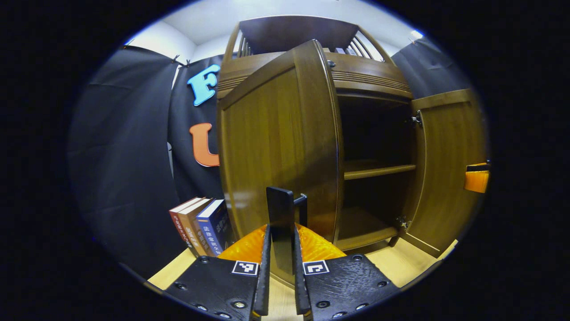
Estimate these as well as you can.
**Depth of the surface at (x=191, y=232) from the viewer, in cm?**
31.4 cm.

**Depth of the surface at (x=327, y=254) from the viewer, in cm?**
7.4 cm.

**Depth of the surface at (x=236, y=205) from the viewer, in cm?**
29.8 cm.

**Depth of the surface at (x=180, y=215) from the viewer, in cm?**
30.0 cm.

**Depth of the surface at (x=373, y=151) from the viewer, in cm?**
56.5 cm.

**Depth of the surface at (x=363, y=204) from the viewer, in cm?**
59.2 cm.

